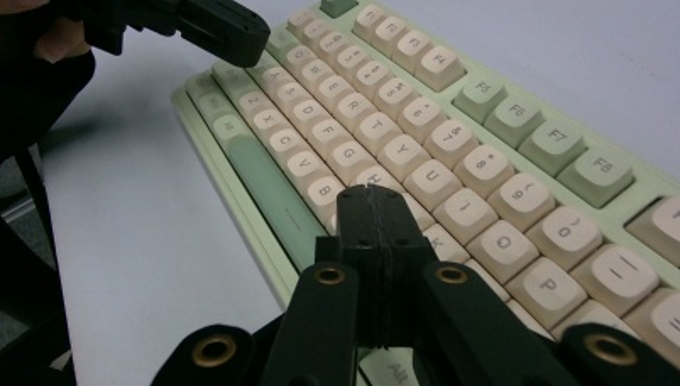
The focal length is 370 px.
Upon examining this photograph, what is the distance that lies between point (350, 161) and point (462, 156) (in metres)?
0.046

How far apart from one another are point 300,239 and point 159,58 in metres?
0.233

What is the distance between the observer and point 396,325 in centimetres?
7.6

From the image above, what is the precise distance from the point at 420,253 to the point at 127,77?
11.73 inches

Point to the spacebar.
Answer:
(268, 187)

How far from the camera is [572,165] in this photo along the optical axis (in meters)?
0.134

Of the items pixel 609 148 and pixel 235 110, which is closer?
pixel 609 148

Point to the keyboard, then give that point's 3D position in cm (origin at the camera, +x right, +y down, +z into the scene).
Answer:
[449,158], at (4.5, -1.4, 15.1)

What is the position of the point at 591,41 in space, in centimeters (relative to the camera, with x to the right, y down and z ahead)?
(14.9, -9.0, 21.8)

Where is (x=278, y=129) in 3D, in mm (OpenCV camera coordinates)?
(-30, -31, 181)

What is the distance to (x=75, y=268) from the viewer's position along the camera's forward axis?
19.2 centimetres

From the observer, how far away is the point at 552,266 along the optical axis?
120 millimetres

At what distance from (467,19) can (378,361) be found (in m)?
0.230

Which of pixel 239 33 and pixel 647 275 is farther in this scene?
pixel 239 33

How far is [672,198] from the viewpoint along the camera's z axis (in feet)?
0.391

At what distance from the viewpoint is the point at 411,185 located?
15.0 cm

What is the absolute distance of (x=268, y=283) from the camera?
168mm

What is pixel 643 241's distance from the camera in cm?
12.1
